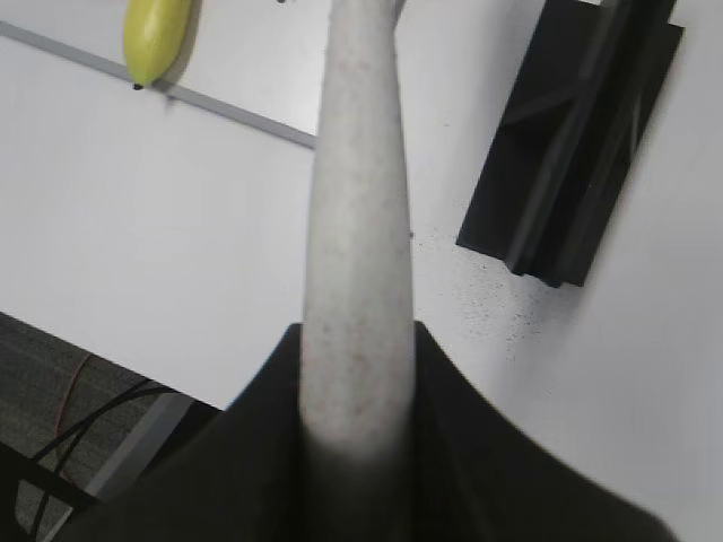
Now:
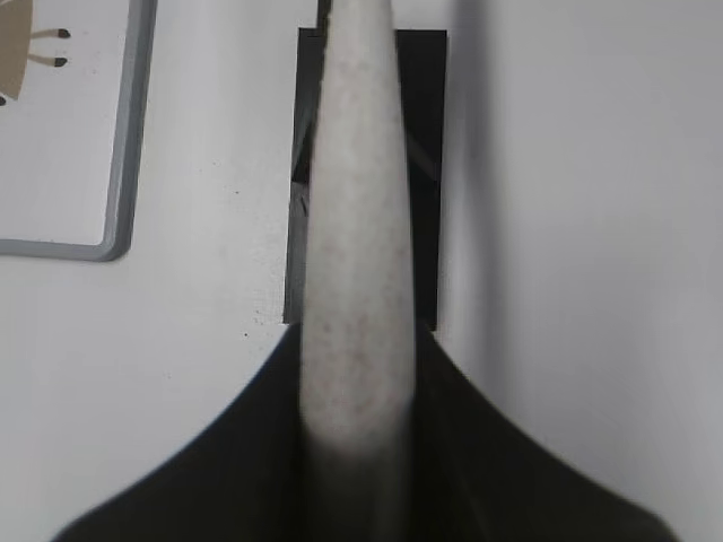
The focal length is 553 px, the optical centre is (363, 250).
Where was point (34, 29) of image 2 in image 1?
out of view
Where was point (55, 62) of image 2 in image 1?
out of view
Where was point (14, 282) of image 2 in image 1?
[252, 152]
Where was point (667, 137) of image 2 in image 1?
out of view
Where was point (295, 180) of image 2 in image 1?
[501, 126]
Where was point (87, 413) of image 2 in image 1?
[284, 268]
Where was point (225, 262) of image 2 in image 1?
[420, 180]
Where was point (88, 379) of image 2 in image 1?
[291, 243]
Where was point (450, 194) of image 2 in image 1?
[635, 173]
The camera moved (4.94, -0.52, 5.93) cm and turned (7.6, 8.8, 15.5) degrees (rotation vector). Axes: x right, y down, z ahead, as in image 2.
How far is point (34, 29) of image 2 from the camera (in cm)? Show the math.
In image 1: out of view, so can't triangulate
Depth by eye ≈ 30.2 cm
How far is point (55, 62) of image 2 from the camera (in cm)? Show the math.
In image 1: out of view, so can't triangulate
Depth by eye ≈ 30.0 cm
